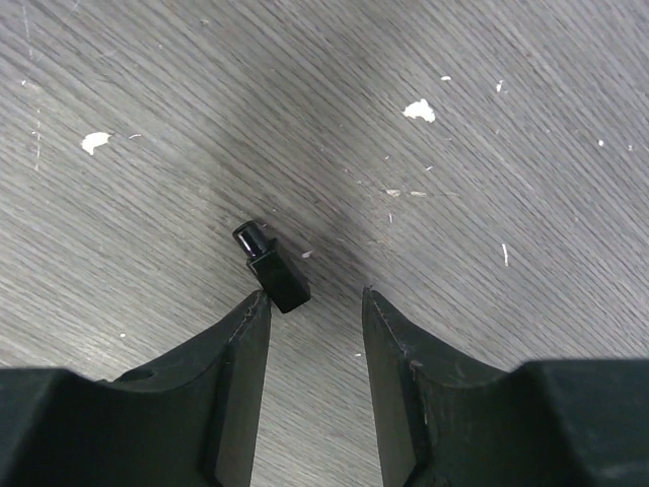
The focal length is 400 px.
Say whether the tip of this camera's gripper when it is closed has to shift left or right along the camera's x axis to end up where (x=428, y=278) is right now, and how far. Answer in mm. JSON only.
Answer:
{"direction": "right", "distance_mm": 44}

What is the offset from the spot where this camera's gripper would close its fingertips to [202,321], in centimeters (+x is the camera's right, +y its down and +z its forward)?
(-4.3, 1.0, 0.3)

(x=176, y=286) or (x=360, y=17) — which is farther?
(x=176, y=286)

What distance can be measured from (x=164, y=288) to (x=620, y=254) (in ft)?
0.58

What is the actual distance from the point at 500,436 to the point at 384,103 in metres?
0.11

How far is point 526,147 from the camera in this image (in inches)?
5.46

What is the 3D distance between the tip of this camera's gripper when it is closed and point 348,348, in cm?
3.0

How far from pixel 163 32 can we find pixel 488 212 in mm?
123

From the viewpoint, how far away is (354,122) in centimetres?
13.1

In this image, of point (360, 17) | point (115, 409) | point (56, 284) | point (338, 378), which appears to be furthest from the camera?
point (338, 378)

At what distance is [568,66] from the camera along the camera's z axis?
5.12 inches

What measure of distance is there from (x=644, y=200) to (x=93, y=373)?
224mm

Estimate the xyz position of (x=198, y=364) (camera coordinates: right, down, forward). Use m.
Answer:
(-0.024, 0.023, 0.079)

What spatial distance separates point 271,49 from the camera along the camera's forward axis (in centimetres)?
12.2

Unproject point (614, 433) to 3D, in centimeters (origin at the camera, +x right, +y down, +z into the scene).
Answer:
(2.3, 1.4, 3.0)

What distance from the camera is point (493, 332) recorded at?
165 mm

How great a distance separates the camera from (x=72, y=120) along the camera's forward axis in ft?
0.41

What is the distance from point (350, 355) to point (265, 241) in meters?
0.06

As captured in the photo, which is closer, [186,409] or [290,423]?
[186,409]

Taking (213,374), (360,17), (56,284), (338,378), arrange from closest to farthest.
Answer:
(213,374)
(360,17)
(56,284)
(338,378)

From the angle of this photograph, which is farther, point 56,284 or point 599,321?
point 599,321

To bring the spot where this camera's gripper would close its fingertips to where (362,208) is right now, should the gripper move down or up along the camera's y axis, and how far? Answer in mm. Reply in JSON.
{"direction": "up", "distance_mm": 32}

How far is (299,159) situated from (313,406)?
104 mm

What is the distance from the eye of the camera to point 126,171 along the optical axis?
13.1cm

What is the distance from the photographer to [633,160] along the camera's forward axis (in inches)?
5.64

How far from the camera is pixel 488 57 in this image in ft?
0.42

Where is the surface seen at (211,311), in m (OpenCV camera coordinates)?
(-0.041, 0.024, 0.151)
